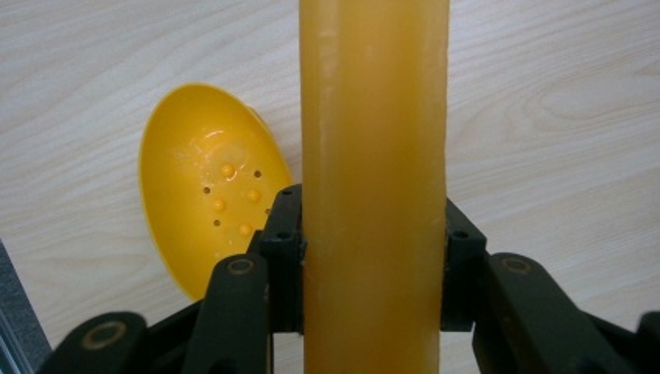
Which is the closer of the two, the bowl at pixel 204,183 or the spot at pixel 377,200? The nearer one is the spot at pixel 377,200.
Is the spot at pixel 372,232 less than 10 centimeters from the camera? yes
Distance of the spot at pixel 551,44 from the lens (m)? Depth: 0.224 meters.
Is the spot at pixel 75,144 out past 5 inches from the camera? yes
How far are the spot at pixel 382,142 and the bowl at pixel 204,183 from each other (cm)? Around 15.4 centimeters, point to point.
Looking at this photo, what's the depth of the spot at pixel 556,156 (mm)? Approximately 235 millimeters.
